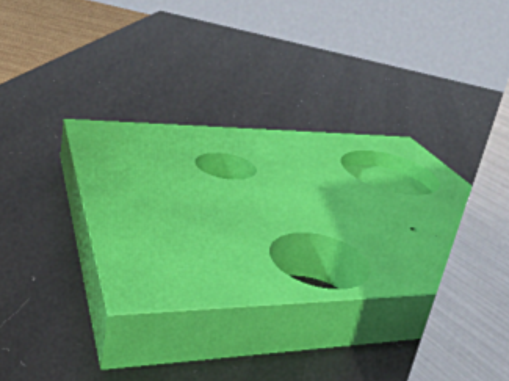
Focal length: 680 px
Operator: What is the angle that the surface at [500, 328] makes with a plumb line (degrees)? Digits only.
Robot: 0
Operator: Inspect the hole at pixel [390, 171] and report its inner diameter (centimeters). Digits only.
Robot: 5.5
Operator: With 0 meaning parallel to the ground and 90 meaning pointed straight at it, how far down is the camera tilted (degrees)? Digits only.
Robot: 25
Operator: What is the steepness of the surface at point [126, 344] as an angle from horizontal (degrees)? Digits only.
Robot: 90
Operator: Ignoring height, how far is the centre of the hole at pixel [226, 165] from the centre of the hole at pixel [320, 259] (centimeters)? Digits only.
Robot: 8.5
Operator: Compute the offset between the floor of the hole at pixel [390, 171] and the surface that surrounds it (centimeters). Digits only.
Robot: 0.9
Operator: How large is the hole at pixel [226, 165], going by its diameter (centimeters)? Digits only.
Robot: 3.0
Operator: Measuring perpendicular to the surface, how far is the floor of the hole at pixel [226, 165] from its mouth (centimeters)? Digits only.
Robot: 1.2
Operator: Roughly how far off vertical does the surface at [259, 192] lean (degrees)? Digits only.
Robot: 90
